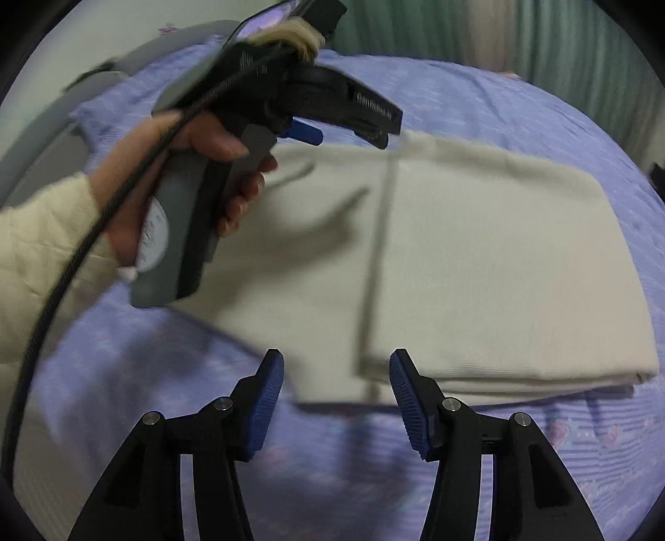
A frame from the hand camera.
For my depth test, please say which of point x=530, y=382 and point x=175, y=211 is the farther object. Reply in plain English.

Between point x=530, y=382 and point x=175, y=211, the object deeper in the scene is point x=530, y=382.

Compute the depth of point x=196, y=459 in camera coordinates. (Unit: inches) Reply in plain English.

In this image, the depth of point x=196, y=459 is roughly 2.0 inches.

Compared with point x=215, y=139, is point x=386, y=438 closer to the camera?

No

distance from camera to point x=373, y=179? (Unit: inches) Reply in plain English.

The distance between the camera and point x=373, y=179 comes out to 8.9 inches.

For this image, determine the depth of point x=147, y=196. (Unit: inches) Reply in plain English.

Along the camera's viewing axis, point x=147, y=196 is 3.6 inches out.

